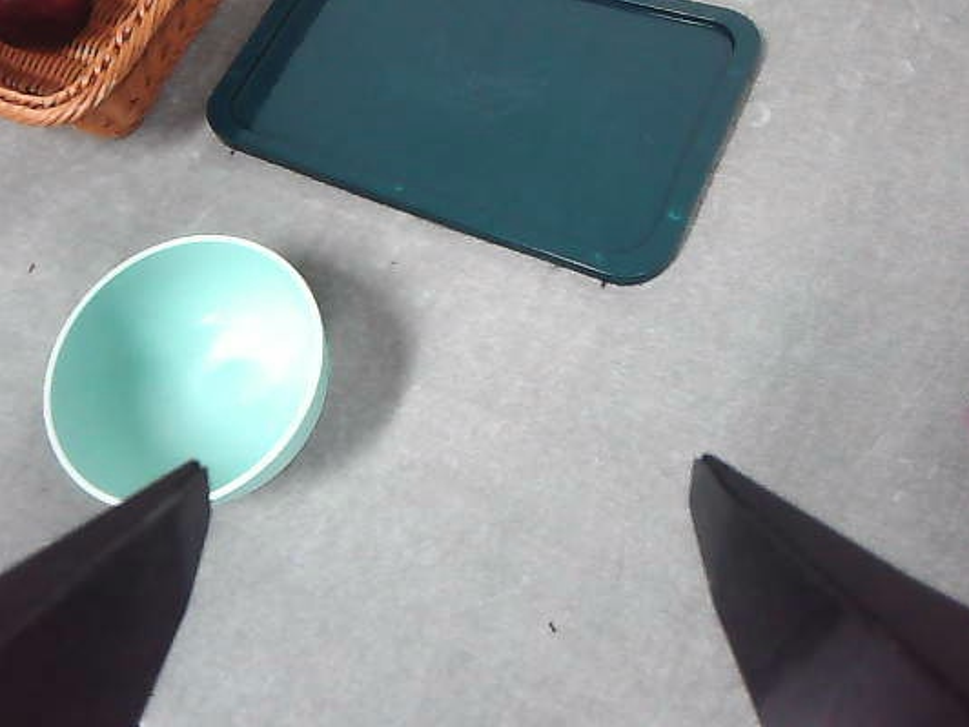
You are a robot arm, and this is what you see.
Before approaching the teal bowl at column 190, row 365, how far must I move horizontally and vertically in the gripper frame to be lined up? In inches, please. 5.0 inches to the left and 4.2 inches down
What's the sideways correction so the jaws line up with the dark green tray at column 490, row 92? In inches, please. 0.9 inches to the right
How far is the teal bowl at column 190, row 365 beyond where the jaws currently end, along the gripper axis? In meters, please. 0.255 meters
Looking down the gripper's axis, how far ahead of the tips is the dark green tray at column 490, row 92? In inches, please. 13.4 inches
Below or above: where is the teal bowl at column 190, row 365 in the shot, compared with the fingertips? above
